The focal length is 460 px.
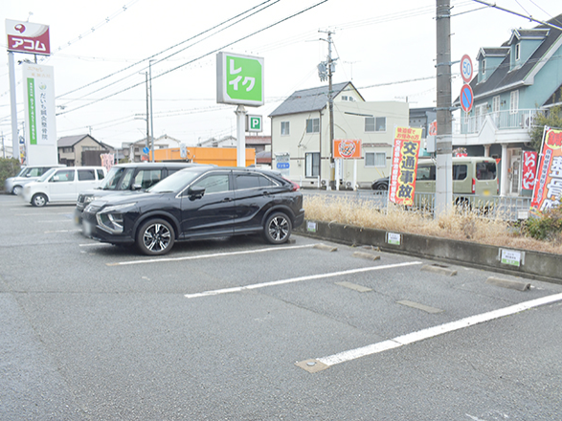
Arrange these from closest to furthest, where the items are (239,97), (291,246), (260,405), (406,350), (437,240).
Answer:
(260,405)
(406,350)
(437,240)
(291,246)
(239,97)

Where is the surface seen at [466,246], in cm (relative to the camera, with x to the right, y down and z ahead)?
(330, 64, 823)

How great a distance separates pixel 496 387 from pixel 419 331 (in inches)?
51.3

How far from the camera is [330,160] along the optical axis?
111 feet

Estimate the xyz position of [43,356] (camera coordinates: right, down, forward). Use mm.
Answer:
(-2136, 1312, 4170)

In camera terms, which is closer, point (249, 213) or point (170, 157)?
point (249, 213)

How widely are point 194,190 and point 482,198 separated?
6.55 metres

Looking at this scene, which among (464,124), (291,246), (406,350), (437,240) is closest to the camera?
(406,350)

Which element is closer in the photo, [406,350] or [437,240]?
[406,350]

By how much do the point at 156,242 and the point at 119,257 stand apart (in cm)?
73

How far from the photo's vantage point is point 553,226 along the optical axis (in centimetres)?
785

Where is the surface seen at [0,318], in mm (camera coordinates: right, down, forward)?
(-3145, 1207, 5198)

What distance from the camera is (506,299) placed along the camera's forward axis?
6.11 meters

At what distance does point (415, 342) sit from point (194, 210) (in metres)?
5.76

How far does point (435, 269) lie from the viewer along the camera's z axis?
776cm

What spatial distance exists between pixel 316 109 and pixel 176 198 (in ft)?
104

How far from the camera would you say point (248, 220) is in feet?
32.7

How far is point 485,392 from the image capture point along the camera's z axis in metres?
3.55

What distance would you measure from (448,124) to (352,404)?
8.05m

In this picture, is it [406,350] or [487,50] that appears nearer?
[406,350]

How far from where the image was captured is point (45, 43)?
115 feet

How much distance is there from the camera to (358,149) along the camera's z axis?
112 feet

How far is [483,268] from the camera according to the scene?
26.0 feet
